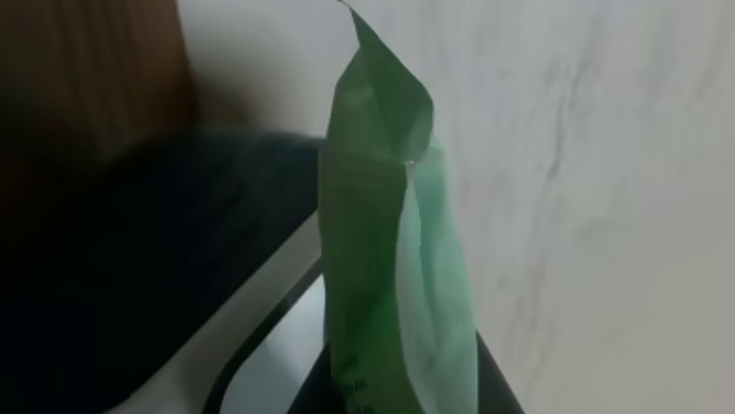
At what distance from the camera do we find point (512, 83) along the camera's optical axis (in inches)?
8.21

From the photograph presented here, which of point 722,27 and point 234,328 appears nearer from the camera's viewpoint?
point 234,328

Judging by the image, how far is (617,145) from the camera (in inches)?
8.49

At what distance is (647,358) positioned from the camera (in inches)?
11.25

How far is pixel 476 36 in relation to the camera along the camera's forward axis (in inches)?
7.87

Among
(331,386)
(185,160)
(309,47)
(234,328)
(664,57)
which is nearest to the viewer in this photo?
(331,386)

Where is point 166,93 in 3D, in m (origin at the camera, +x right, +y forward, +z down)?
(-0.071, 0.215, -0.040)

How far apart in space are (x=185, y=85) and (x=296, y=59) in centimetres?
4.3

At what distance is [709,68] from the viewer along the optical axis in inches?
7.50

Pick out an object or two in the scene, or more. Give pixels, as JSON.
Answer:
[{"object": "green packet", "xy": [391, 234]}]

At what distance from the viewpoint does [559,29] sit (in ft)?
0.631

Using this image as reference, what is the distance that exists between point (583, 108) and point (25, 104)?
0.170 meters

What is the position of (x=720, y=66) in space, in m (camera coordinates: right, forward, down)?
(0.115, 0.189, -0.045)

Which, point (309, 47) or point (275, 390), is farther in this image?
point (309, 47)

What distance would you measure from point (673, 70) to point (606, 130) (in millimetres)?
31

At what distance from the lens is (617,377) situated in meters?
0.299

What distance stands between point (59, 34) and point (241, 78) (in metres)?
0.080

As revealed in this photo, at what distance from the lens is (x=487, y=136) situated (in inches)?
8.84
